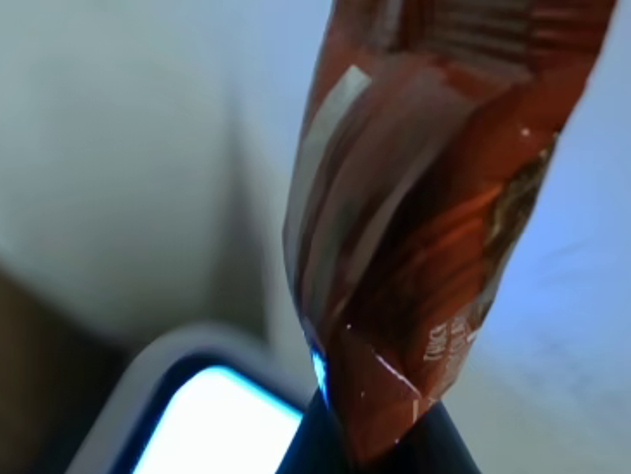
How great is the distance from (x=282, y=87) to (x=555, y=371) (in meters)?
0.132

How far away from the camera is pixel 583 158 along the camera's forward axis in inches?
5.84

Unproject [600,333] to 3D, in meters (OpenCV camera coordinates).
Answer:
(0.093, 0.031, 0.176)

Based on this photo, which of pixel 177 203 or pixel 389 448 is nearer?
pixel 389 448

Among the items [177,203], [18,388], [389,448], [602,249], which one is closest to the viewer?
[389,448]

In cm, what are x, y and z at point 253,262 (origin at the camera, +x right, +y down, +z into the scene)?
(-2.0, 0.8, 19.2)

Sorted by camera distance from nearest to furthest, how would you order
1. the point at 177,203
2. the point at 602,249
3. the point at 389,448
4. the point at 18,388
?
the point at 389,448 < the point at 602,249 < the point at 177,203 < the point at 18,388

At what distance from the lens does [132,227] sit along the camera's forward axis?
7.68 inches

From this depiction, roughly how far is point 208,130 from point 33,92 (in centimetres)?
5.5

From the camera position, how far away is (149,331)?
0.734ft

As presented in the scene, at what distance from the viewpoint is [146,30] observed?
0.504 ft

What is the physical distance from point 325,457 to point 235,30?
0.117m

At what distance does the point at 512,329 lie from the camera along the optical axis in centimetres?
18.4

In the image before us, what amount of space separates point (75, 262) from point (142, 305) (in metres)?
0.028

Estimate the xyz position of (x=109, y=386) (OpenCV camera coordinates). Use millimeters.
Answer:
(-83, 60, 238)

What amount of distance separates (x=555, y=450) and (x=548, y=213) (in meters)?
0.105

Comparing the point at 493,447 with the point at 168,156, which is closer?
the point at 168,156

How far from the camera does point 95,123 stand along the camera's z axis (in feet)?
0.573

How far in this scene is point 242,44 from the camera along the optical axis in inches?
5.90

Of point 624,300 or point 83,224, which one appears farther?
point 83,224

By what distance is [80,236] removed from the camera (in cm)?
20.3

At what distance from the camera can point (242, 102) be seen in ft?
0.522

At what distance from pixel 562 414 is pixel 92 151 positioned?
0.605 ft
